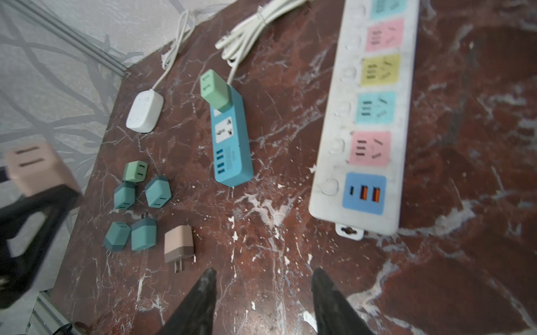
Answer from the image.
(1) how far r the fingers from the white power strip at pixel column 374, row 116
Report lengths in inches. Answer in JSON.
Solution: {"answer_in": 7.2}
